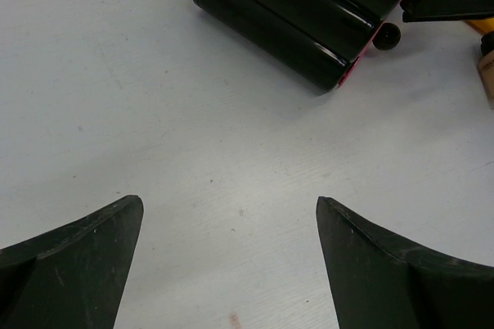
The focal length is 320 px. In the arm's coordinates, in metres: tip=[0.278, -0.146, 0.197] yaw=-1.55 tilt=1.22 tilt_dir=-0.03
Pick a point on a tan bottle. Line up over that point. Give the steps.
Tan bottle: pixel (493, 64)
Where the gripper would land: (212, 243)
Gap right in the image ≈ 0.337 m
Gap up in the image ≈ 0.214 m
Image right, in the arm's axes = (cos(yaw), sin(yaw)) = (cos(-1.55), sin(-1.55)) = (0.021, -1.000)
Image up, in the arm's axes = (-sin(yaw), cos(yaw)) = (1.000, 0.021)
Move = gap right × image right + gap up × image up = 0.337 × (0.021, -1.000) + 0.214 × (1.000, 0.021) = (0.221, -0.333) m
Goal = tip + move = (0.278, -0.146) + (0.221, -0.333) = (0.499, -0.479) m
Distance to move = √(0.221² + (-0.333)²) = 0.400 m
Lined up already (within 0.02 m)? 0.400 ≥ 0.02, so no
